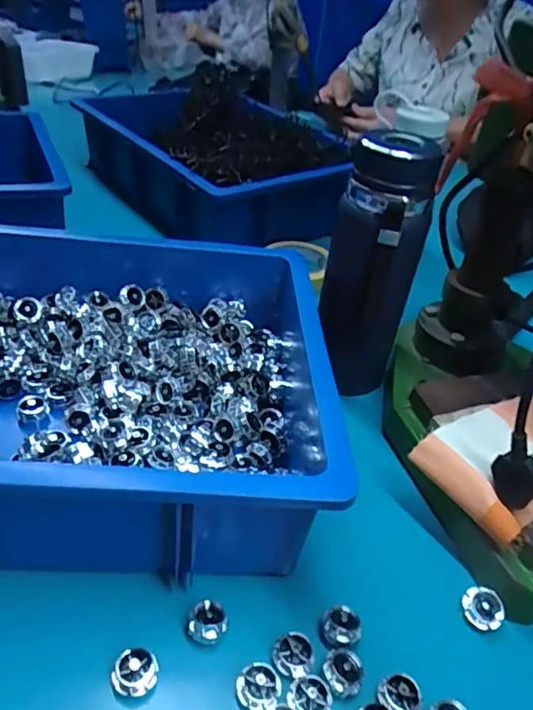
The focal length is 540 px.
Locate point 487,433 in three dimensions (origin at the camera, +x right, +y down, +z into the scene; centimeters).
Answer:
(17.8, 6.4, 43.6)

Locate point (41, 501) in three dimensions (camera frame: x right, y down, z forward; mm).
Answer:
(-122, 80, 294)

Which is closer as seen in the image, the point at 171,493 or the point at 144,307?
the point at 171,493

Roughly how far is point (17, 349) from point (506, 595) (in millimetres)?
468

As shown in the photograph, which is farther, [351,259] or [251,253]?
[251,253]

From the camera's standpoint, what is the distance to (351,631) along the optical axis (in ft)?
1.115

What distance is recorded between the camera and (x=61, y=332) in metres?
0.506

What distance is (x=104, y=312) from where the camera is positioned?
0.538m

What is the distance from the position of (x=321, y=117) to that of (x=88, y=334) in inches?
46.82

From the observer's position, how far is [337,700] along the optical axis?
0.315 meters

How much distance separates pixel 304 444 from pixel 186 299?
221 mm

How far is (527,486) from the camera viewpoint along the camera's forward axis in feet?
1.206

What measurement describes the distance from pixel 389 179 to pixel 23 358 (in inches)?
14.82

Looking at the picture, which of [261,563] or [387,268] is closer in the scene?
[261,563]

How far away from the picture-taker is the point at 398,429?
501 millimetres

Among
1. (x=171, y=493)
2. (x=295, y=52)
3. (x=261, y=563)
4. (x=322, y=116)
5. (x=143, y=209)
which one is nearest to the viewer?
(x=171, y=493)

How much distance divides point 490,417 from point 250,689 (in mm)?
271

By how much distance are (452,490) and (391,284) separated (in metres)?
0.192

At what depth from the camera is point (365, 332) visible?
0.523 m

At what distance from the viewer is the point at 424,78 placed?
5.105ft

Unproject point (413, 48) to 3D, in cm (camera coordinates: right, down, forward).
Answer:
(43.9, -91.4, 161.3)

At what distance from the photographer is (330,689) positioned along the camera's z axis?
31.6 centimetres

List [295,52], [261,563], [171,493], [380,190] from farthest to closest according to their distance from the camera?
1. [295,52]
2. [380,190]
3. [261,563]
4. [171,493]
